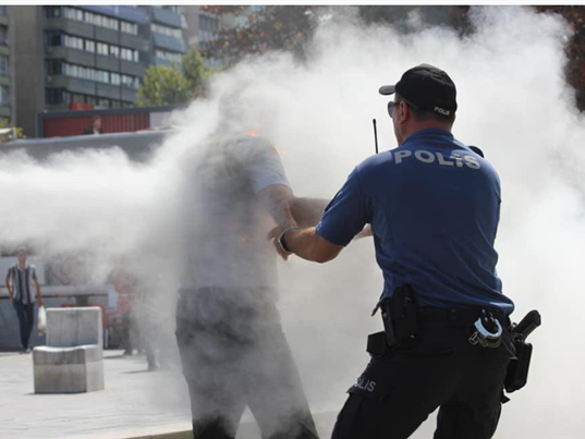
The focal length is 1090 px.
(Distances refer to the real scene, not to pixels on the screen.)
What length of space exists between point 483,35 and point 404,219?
4.43 meters

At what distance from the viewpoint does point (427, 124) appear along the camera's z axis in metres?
3.59

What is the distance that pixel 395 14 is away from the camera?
40.1 feet

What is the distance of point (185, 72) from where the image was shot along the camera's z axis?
210 ft

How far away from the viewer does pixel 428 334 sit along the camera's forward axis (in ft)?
11.0

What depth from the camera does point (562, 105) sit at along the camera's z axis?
7.31m

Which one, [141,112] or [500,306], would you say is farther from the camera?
[141,112]

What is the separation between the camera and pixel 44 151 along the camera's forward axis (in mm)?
8692

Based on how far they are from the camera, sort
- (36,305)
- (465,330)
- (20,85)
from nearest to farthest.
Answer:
1. (465,330)
2. (36,305)
3. (20,85)

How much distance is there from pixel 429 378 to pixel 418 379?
3cm

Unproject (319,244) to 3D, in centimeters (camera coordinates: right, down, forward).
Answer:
(9, 8, 357)

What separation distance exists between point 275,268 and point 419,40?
9.79 ft

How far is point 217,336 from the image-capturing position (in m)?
4.56

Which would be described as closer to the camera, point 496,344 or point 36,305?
point 496,344

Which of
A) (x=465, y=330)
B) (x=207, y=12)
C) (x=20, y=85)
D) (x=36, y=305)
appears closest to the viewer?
(x=465, y=330)

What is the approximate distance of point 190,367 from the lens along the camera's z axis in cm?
453

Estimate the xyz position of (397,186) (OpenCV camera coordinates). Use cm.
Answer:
(33, -10, 340)

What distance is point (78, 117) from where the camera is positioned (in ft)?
83.5

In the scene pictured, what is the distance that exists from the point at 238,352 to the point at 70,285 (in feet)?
42.8

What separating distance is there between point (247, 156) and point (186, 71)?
60065 mm

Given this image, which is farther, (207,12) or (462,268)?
(207,12)

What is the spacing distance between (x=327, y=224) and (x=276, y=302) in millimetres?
1150

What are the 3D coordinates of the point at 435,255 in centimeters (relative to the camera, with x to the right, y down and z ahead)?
(44, 11, 338)
